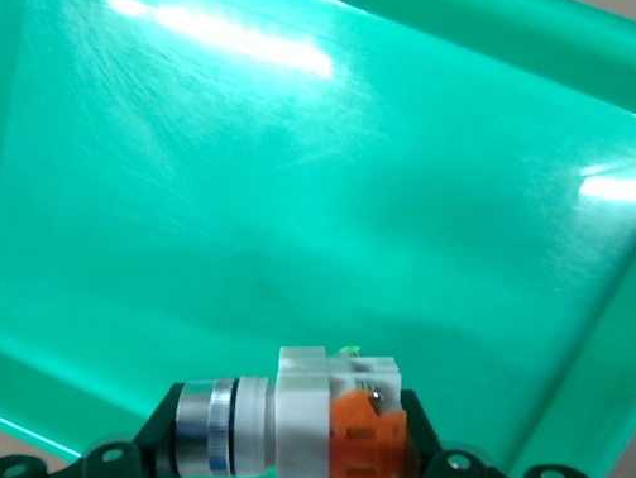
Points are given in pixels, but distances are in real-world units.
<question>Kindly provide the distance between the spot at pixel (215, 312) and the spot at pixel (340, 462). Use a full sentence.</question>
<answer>The distance of the spot at pixel (215, 312) from the spot at pixel (340, 462) is about 4.5 in.</answer>
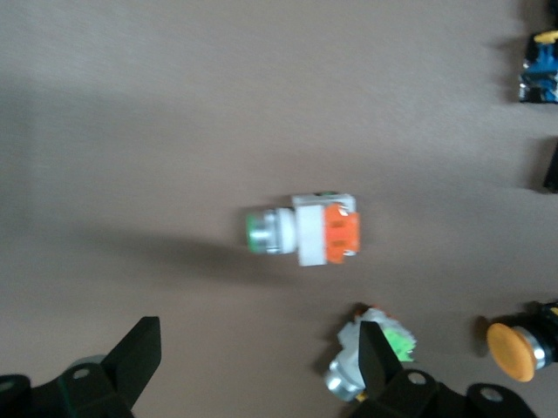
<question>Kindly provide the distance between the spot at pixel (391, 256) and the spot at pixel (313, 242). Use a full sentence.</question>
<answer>The distance of the spot at pixel (391, 256) from the spot at pixel (313, 242) is about 2.7 in.</answer>
